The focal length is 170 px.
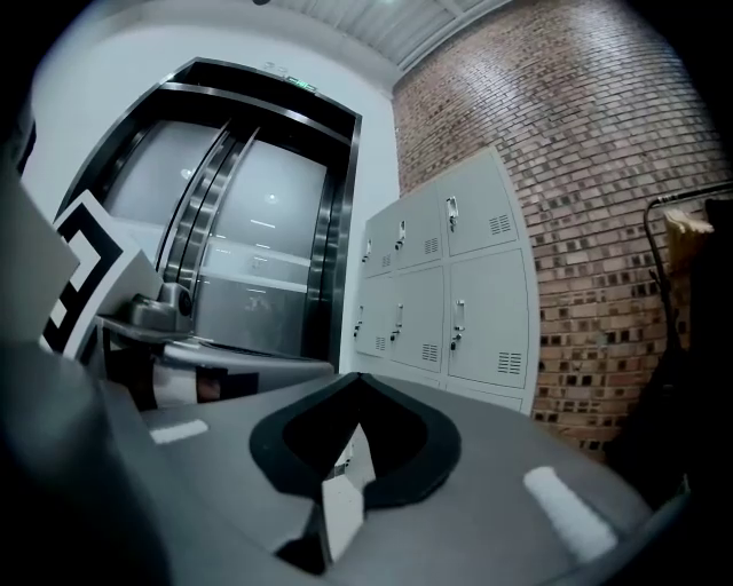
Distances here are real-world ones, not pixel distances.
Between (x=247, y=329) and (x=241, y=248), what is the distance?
493 mm

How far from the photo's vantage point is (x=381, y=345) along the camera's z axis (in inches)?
33.57

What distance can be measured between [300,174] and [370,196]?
599mm

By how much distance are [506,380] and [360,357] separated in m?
0.745

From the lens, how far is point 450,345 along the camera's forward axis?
571 millimetres

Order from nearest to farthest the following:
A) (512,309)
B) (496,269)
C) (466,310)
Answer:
(512,309) → (496,269) → (466,310)

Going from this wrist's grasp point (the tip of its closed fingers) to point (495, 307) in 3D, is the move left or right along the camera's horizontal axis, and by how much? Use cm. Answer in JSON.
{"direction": "right", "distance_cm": 41.4}

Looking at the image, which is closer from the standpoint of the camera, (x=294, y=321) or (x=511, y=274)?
(x=511, y=274)

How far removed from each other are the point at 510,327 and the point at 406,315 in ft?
1.398

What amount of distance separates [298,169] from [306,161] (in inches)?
5.24

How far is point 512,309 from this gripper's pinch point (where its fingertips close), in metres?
0.547

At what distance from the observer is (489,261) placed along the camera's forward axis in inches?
19.85

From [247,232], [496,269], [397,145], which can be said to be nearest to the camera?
[496,269]

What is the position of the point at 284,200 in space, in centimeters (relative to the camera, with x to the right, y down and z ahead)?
(-58.8, -65.3, 110.4)

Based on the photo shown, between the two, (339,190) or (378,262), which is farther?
(339,190)

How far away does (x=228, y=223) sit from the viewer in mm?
881

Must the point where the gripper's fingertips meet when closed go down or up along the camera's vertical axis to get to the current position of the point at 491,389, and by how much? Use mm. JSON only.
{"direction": "down", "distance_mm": 252}

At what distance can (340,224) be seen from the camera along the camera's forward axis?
1102 millimetres

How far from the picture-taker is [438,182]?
0.721 metres

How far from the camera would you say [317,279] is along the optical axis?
3.864 ft

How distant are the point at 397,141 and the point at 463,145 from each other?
1.047 metres

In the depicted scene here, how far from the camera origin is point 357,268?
1139 mm

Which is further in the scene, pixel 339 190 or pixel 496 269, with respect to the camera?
pixel 339 190

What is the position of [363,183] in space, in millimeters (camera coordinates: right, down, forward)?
(-18, -883, 1291)

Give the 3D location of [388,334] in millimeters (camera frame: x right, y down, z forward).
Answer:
(113, 217, 832)

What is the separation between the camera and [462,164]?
614 millimetres

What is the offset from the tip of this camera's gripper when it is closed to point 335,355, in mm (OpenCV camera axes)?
(-173, 324, 859)
